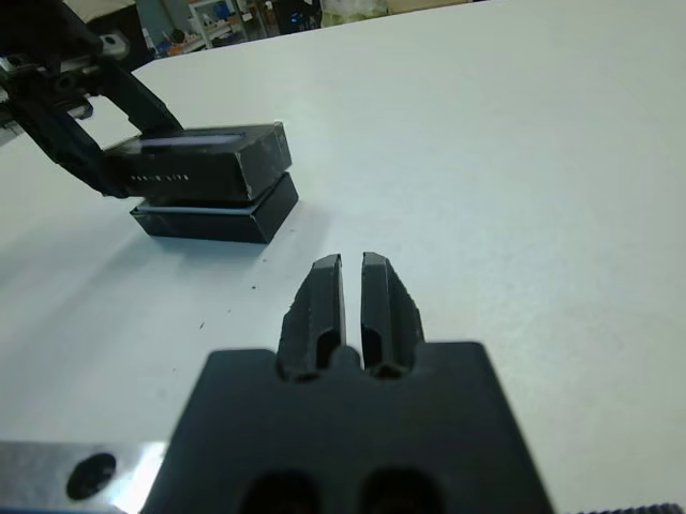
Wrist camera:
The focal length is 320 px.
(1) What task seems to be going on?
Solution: Handling or stacking black boxes
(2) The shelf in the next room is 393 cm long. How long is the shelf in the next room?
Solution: 393 cm
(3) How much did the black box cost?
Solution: I can't tell the box's price from the photo.
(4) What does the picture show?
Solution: A dark robot gripper points over a white table, while another gripper at the left holds a black box on top of a second dark box-like piece.
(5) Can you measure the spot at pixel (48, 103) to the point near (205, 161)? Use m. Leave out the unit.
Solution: 0.103
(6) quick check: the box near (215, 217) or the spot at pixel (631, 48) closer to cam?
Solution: box near (215, 217)
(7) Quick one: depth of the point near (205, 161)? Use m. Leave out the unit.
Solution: 0.174
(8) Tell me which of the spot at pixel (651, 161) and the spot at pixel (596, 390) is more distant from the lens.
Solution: spot at pixel (651, 161)
